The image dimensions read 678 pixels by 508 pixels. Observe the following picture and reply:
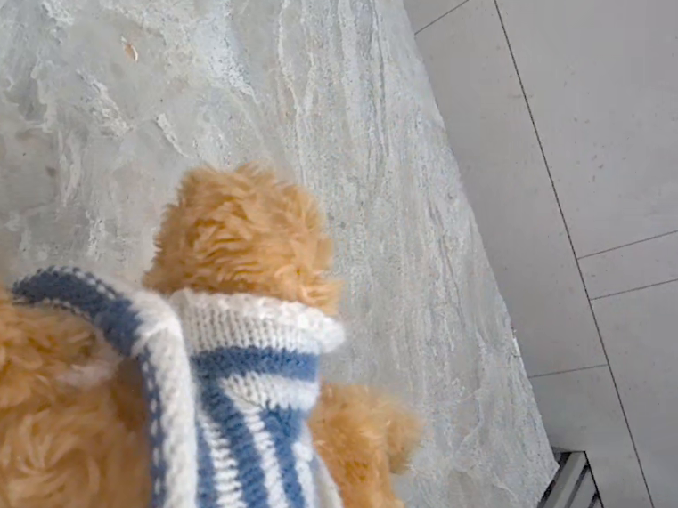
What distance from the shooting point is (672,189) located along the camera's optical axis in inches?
24.19

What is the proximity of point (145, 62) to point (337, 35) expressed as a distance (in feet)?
0.668

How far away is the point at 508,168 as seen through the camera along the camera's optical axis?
2.155 ft

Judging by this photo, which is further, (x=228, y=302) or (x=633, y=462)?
(x=633, y=462)

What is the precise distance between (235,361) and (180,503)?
34 mm

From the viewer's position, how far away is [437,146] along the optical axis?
1.910 ft

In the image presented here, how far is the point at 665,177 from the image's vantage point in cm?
61.3

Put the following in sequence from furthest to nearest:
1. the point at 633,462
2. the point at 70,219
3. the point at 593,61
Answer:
the point at 633,462
the point at 593,61
the point at 70,219

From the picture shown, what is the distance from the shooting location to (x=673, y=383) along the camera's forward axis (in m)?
0.646

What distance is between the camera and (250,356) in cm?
11.3

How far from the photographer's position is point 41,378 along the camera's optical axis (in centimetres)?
9.1

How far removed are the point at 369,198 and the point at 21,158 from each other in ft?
0.902

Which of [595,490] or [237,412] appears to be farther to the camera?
[595,490]

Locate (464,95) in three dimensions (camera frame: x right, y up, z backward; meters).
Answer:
(0.103, 0.131, -0.658)

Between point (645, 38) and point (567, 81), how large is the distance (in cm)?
5.3

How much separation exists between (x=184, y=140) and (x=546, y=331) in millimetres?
466

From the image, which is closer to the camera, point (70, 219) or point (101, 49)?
point (70, 219)

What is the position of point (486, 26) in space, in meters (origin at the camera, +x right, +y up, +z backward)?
(0.114, 0.180, -0.638)

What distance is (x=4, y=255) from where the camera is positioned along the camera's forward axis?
8.42 inches

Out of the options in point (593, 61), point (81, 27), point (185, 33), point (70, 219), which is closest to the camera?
point (70, 219)

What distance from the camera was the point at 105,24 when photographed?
0.296m

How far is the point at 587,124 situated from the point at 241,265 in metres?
0.555

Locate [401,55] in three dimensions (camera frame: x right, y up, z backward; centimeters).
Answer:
(4.0, 14.7, -56.7)
